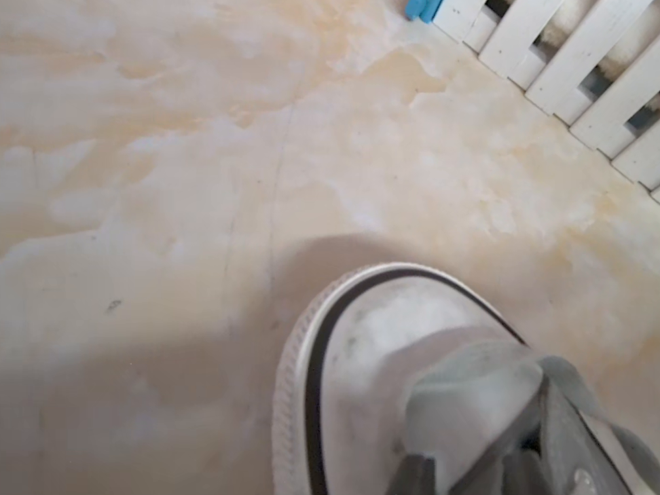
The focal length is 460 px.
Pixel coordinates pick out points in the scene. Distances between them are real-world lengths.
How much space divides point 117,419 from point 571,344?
0.499ft

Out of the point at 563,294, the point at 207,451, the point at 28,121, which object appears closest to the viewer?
the point at 207,451

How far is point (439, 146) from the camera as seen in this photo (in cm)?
20.0

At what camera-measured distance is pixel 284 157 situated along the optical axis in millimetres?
178

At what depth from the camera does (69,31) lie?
17.9 cm

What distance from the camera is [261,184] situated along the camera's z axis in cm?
17.1

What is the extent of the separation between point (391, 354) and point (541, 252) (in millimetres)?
105

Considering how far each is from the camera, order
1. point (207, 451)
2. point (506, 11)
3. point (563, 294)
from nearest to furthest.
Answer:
point (207, 451) < point (563, 294) < point (506, 11)

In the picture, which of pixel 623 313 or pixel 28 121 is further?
pixel 623 313

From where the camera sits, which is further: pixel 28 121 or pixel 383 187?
pixel 383 187

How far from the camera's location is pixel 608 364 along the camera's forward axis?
172 millimetres

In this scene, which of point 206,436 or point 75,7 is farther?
point 75,7

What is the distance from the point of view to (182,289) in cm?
15.0

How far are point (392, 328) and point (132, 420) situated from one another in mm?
66

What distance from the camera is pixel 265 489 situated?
13.2 cm

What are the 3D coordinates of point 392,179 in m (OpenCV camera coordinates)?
(0.026, -0.026, 0.186)

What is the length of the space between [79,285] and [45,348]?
1.6 cm

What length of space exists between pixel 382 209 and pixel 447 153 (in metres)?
0.05

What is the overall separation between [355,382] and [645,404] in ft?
0.45

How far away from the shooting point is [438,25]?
0.774 feet

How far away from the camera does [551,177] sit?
0.695 ft

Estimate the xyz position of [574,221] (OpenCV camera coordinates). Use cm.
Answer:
(11.9, -1.2, 20.3)

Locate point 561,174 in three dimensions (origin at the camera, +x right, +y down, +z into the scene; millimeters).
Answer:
(119, -35, 215)
